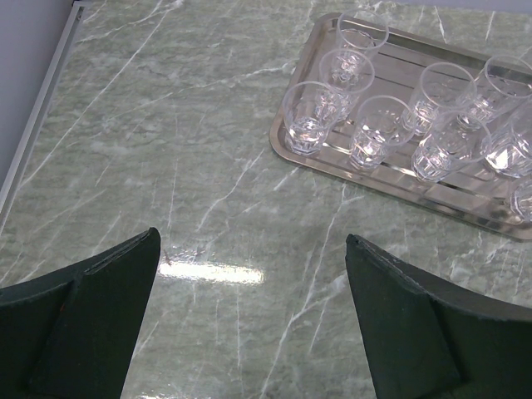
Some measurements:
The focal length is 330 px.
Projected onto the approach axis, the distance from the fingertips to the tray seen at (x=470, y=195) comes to 0.180 metres.
